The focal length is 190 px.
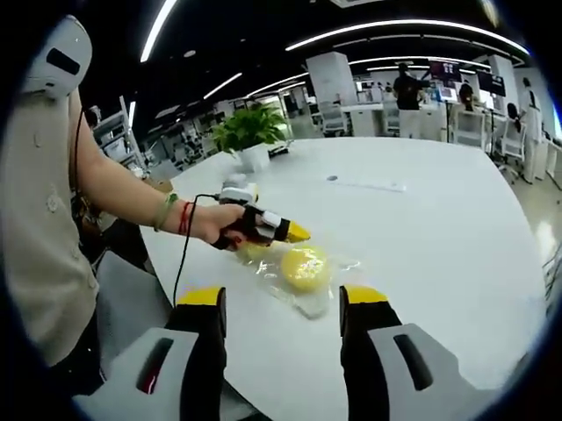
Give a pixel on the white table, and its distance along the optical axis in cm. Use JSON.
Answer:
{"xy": [422, 238], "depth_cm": 29.0}

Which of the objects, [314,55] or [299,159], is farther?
[314,55]

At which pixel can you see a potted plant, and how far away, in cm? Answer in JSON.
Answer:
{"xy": [244, 134], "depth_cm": 76.8}

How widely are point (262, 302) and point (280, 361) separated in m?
0.12

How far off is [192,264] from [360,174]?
0.59 meters

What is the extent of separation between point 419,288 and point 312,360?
0.20 m

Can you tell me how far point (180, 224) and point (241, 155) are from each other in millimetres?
676

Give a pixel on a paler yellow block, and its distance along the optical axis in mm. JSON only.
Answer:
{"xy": [253, 254], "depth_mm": 399}

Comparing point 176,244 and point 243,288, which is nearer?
point 243,288

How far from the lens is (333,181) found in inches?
23.71

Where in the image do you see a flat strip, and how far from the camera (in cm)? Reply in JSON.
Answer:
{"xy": [364, 182], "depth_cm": 53.5}

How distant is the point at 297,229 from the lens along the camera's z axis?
0.34 m

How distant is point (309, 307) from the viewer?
26.0cm

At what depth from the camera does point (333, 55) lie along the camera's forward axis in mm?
3852

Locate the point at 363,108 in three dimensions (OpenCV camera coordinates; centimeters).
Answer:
(136.5, -167.2, 258.6)

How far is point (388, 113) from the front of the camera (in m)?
2.40

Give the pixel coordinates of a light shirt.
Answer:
(39, 228)

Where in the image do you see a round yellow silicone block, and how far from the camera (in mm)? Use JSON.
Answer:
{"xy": [305, 267], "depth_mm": 276}

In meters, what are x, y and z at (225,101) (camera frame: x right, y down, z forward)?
(-1.850, -3.476, 5.152)

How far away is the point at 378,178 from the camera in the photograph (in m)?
0.54

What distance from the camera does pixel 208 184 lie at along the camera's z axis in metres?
0.99

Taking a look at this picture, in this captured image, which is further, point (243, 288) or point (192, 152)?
point (192, 152)

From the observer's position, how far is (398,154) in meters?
0.65
